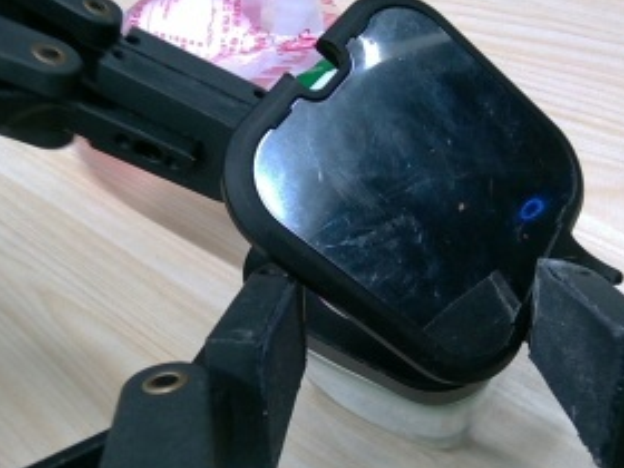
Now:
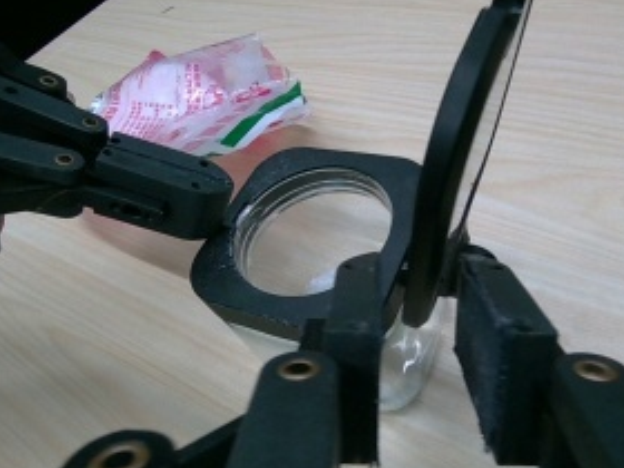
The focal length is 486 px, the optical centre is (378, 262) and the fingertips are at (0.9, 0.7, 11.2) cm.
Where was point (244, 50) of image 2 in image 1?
out of view
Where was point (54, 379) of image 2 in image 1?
[46, 351]
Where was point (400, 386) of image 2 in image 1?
[452, 426]
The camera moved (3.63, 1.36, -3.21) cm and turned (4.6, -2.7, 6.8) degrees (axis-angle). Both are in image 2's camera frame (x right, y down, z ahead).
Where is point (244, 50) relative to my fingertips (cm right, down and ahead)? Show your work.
Match in image 1: out of view, so can't triangulate
Depth: about 28.8 cm
Right of the camera = (x - centre x) * depth / focal length = (244 - 378) * 28.8 / 486 = -7.9 cm
Down from the camera = (y - centre y) * depth / focal length = (50 - 262) * 28.8 / 486 = -12.6 cm
Offset = (right, down, depth) - fingertips = (-7.9, -12.6, 28.8) - (0.9, 0.7, 11.2) = (-8.8, -13.3, 17.6) cm
Is that point where the fingertips would close? no
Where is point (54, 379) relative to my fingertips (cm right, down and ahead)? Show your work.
Match in image 1: (46, 351)
Lens distortion: small
Without the rotation = (46, 351) rotated by (-4.6, 2.7, -6.8) degrees = (87, 426)
Shift in y = 426 - 379 = 47 px
Pixels from centre = 426 - 262 = 164 px
Depth = (focal length * move down - pixels from centre * move ahead) / shift = (486 * 1.36 - 164 * (-3.21)) / 47 = (660.96 - (-526.44)) / 47 = 1187.4 / 47 = 25.3 cm
Right of the camera: about -17.0 cm
Down from the camera: about 6.2 cm
Offset = (right, down, depth) - fingertips = (-17.0, 6.2, 25.3) - (0.9, 0.7, 11.2) = (-17.9, 5.5, 14.1) cm
Is that point where the fingertips would close? no
